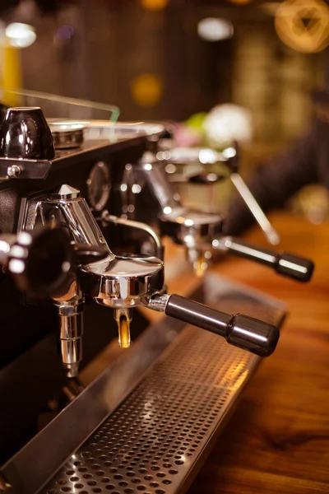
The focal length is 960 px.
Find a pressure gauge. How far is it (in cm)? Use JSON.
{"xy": [99, 186], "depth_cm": 122.2}
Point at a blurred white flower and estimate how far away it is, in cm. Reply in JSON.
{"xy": [228, 125], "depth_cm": 245.8}
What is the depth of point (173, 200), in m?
1.288
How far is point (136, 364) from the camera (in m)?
1.263
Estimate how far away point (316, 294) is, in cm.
164.4
